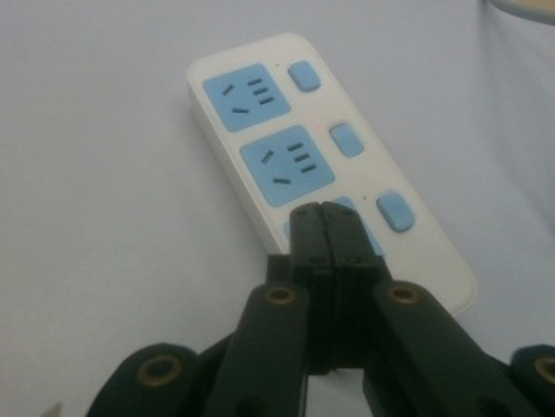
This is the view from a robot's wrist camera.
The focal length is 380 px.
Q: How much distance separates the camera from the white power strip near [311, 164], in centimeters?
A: 17.3 centimeters
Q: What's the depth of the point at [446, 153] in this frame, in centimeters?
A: 22.0 centimeters
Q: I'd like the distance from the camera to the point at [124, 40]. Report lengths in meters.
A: 0.226 meters
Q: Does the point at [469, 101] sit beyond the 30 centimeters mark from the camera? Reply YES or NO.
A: NO
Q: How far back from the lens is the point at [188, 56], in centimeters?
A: 22.7 centimeters
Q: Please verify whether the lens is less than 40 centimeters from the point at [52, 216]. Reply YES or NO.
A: YES
